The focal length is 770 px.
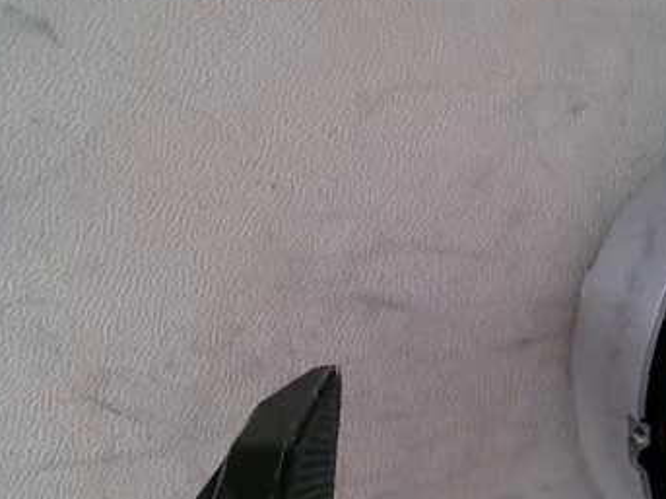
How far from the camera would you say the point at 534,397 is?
12.7 centimetres

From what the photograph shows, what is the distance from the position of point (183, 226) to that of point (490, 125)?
50mm

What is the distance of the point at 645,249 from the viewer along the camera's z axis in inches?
4.40

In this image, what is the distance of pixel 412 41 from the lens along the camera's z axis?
4.66 inches

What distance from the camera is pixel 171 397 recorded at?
118 millimetres

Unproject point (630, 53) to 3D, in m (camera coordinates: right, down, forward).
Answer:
(0.049, -0.033, 0.124)

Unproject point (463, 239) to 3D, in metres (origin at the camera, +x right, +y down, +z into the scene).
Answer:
(0.021, -0.002, 0.123)

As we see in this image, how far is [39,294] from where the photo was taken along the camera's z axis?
11.4 cm

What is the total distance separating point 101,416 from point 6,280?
23 millimetres

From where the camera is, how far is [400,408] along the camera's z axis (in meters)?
0.12

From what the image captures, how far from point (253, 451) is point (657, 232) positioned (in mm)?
69

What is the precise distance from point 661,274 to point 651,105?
0.04 meters

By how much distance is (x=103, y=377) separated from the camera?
11.6cm

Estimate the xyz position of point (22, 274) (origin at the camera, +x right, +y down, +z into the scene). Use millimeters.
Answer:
(-43, 4, 113)

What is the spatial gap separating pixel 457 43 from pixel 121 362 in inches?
2.75

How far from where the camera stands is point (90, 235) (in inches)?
4.48

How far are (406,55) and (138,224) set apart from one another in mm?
47

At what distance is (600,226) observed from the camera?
4.94 inches
